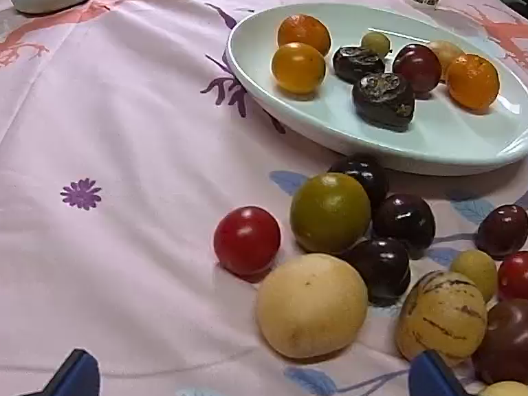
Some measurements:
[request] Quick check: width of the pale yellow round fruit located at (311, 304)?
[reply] About 4.6 centimetres
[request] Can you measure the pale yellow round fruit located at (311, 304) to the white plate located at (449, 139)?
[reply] About 19.3 centimetres
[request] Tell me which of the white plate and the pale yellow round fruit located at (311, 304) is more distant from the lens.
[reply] The white plate
